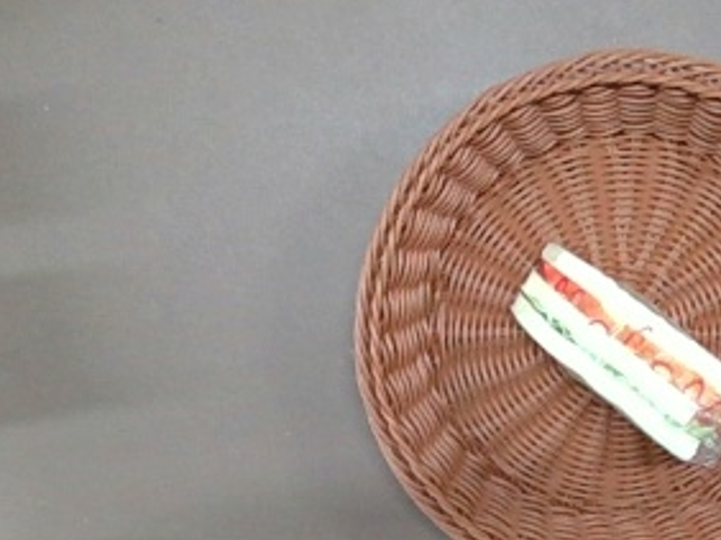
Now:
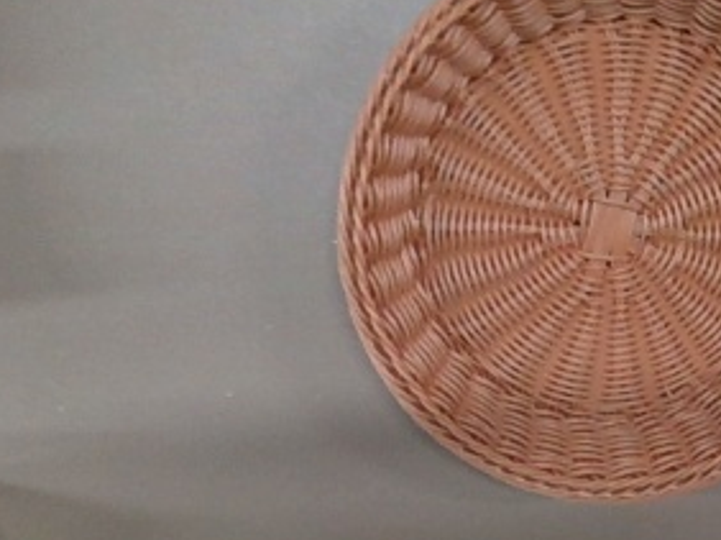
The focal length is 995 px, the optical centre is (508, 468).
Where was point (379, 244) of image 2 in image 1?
[395, 353]
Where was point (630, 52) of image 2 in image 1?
[630, 164]
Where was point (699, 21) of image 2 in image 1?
[695, 134]
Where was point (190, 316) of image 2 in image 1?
[212, 426]
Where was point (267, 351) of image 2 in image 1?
[287, 458]
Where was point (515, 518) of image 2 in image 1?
out of view
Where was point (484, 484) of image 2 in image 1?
out of view
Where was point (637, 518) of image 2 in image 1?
out of view
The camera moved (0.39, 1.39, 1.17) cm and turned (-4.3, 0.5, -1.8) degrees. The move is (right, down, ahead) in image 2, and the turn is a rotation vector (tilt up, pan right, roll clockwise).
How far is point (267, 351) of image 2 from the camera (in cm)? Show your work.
In image 1: (287, 458)
Lens distortion: small
With the camera's turn undone = (287, 458) rotated by (4.3, -0.5, 1.8) degrees = (279, 376)
Disparity in y = 376 - 351 = 25 px
Pixels from centre = 376 - 468 = -92 px
Depth = (focal length * move down - pixels from centre * move ahead) / disparity = (995 * 1.39 - (-92) * 1.17) / 25 = (1383.05 - (-107.64)) / 25 = 1490.69 / 25 = 59.6 cm
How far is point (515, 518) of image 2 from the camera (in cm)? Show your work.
In image 1: out of view, so can't triangulate
Estimated depth: about 61.6 cm
